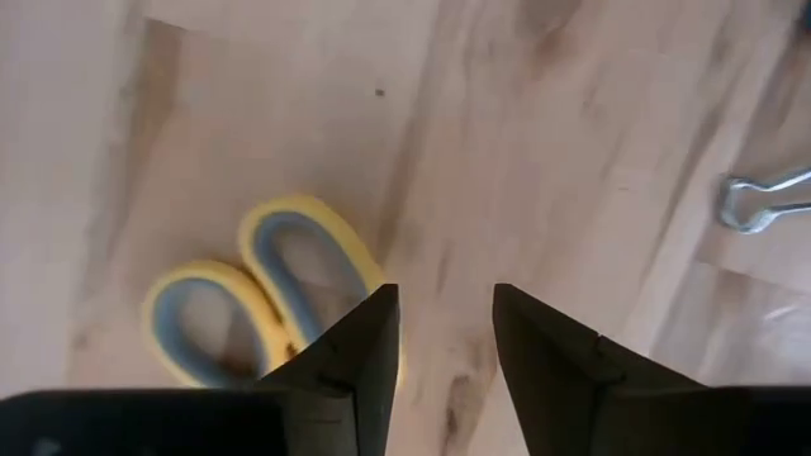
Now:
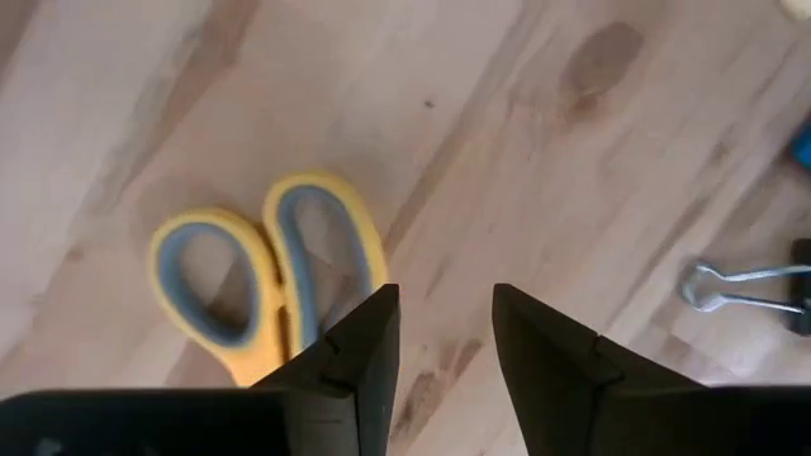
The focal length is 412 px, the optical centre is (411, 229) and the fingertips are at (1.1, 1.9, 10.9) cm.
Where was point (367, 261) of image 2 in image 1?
[359, 275]
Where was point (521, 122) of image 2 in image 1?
[484, 82]
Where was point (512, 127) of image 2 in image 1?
[476, 90]
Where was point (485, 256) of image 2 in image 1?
[486, 239]
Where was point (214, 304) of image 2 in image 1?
[224, 359]
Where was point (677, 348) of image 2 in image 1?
[734, 282]
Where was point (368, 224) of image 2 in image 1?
[351, 239]
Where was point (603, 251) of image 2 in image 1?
[616, 198]
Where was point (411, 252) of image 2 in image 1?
[406, 253]
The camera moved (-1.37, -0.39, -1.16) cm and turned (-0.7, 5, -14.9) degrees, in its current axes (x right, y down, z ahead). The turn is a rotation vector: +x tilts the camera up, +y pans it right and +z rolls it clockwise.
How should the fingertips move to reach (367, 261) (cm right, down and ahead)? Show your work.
In image 1: (359, 275)
Lens distortion: small
With the camera's turn undone = (359, 275) rotated by (0.7, -5, 14.9) degrees = (313, 251)
Shift in x = 313 - 367 = -54 px
Pixels from centre = 313 - 411 = -98 px
Depth = (focal length · move right - pixels from centre · move ahead) / shift = (412 · (-1.37) - (-98) · (-1.16)) / (-54) = (-564.44 - 113.68) / (-54) = -678.12 / (-54) = 12.6 cm
Right of the camera = (x - centre x) · depth / focal length = (367 - 411) · 12.6 / 412 = -1.3 cm
Down from the camera = (y - centre y) · depth / focal length = (261 - 229) · 12.6 / 412 = 1.0 cm
Offset = (right, down, depth) - fingertips = (-1.3, 1.0, 12.6) - (1.1, 1.9, 10.9) = (-2.4, -0.9, 1.7) cm
Is that point where the fingertips would close? no
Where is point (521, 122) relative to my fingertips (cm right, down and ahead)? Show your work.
In image 1: (484, 82)
Lens distortion: small
With the camera's turn undone = (484, 82) rotated by (0.7, -5, 14.9) degrees = (483, 98)
Shift in x = 483 - 521 = -38 px
Pixels from centre = 483 - 411 = 72 px
Depth = (focal length · move right - pixels from centre · move ahead) / shift = (412 · (-1.37) - 72 · (-1.16)) / (-38) = (-564.44 - (-83.52)) / (-38) = -480.92 / (-38) = 12.7 cm
Right of the camera = (x - centre x) · depth / focal length = (521 - 411) · 12.7 / 412 = 3.4 cm
Down from the camera = (y - centre y) · depth / focal length = (122 - 229) · 12.7 / 412 = -3.3 cm
Offset = (right, down, depth) - fingertips = (3.4, -3.3, 12.7) - (1.1, 1.9, 10.9) = (2.3, -5.2, 1.8) cm
Is that point where the fingertips would close? no
